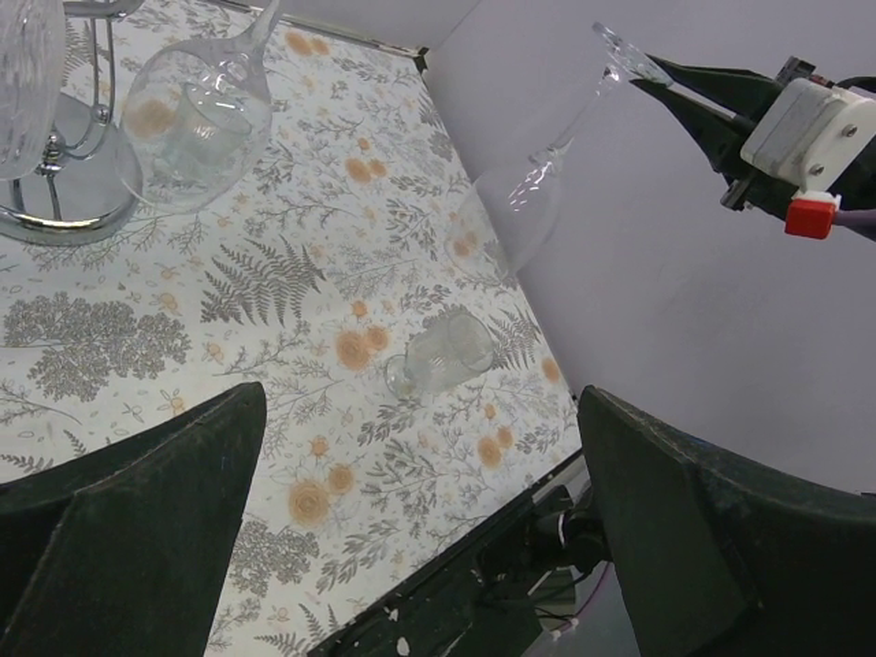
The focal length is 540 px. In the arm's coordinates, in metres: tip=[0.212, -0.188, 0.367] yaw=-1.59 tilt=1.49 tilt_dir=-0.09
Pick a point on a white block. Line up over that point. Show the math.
White block: at (821, 126)
Spot straight below the gripper: (98, 565)
Error right in the picture ≈ 0.149 m
Error up in the picture ≈ 0.150 m
Picture right, in the arm's axes = (cos(yaw), sin(yaw)) = (cos(-1.59), sin(-1.59)) = (-0.019, -1.000)
Picture up, in the arm's axes = (-sin(yaw), cos(yaw)) = (1.000, -0.019)
Move = error right × picture right + error up × picture up = 0.149 × (-0.019, -1.000) + 0.150 × (1.000, -0.019) = (0.147, -0.152) m
New position = tip + move = (0.212, -0.188) + (0.147, -0.152) = (0.359, -0.340) m
Length of the move = √(0.147² + (-0.152)²) = 0.211 m
Lined up before moving (within 0.02 m)? 0.211 ≥ 0.02, so no
